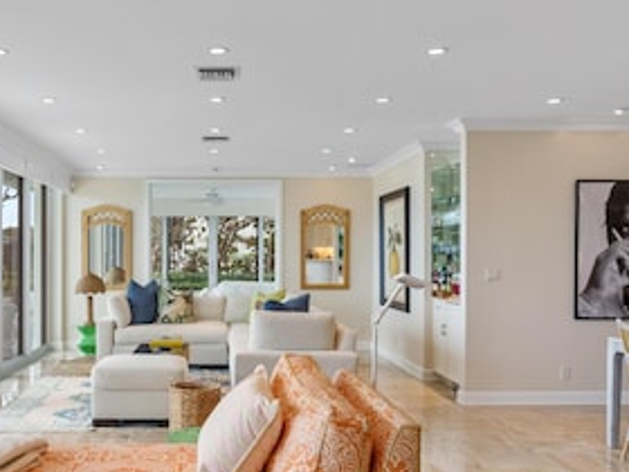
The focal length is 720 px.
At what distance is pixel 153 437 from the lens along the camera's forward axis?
16.2 feet

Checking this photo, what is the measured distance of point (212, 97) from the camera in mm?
5457

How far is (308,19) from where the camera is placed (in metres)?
3.70

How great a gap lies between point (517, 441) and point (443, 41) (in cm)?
287

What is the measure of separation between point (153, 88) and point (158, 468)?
127 inches

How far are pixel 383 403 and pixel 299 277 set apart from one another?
8.12 meters

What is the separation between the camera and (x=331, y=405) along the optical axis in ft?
7.33

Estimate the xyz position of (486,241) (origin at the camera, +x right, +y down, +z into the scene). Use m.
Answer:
(1.49, 0.06, 6.64)

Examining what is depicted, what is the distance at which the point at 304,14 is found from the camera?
363 cm

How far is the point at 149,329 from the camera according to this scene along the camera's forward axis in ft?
25.9

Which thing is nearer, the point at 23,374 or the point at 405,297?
the point at 23,374

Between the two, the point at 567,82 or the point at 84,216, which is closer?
the point at 567,82

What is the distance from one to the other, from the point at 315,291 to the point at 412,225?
2490 millimetres

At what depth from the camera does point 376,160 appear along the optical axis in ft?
30.7

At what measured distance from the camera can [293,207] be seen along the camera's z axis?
414 inches

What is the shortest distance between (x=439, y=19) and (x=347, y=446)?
250 centimetres

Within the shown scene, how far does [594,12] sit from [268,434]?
275cm

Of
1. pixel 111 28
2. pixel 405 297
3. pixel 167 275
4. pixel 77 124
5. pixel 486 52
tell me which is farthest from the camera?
pixel 167 275

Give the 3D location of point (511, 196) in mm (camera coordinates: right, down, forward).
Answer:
(1707, -341, 6684)

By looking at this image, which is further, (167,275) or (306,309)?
(167,275)

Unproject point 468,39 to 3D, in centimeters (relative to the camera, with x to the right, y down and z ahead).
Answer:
(83, -109, 418)

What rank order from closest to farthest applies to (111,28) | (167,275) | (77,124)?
(111,28) → (77,124) → (167,275)

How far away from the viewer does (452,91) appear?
5479mm
